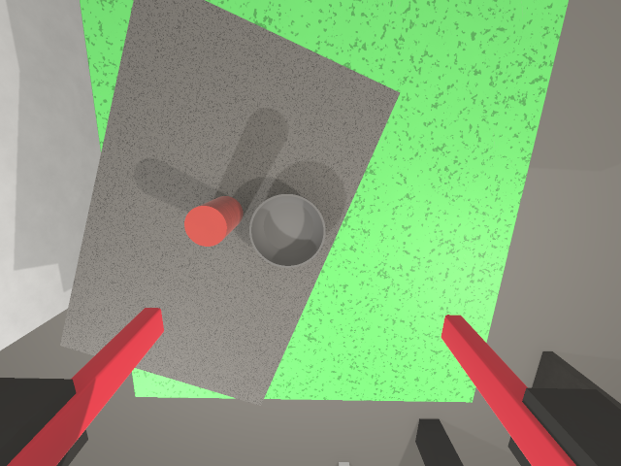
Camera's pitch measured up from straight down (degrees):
15
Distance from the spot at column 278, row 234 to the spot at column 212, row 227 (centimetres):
10.9
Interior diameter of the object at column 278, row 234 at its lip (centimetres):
9.6
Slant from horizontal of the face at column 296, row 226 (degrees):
0
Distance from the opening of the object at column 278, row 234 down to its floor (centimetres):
2.8
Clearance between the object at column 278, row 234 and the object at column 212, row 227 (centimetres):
1.7
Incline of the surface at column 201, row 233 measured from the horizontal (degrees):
0
